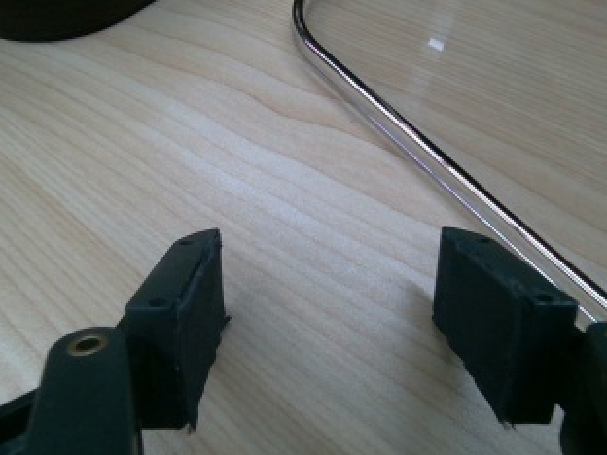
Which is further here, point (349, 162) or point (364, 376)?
point (349, 162)

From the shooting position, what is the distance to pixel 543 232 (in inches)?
4.72

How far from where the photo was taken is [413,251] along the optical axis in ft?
0.381

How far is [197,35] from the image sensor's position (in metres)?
0.166

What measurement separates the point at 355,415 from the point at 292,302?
0.099ft

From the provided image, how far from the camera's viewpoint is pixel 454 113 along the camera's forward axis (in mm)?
144

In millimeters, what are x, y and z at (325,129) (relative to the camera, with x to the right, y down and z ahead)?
(7, -32, 140)

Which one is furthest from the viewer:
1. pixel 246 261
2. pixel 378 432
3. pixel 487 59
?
pixel 487 59

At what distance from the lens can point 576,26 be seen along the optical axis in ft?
0.560

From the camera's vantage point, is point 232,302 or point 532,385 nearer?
point 532,385

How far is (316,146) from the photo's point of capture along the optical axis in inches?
5.34

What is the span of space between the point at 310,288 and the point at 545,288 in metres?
0.057

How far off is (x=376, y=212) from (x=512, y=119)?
0.062 metres

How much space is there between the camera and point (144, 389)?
0.208 ft

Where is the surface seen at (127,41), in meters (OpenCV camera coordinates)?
(-0.069, -0.073, 0.164)

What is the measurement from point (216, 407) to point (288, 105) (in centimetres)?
9.8

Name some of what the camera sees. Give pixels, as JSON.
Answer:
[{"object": "glass lid", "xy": [467, 187]}]

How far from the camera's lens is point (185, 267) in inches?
2.92
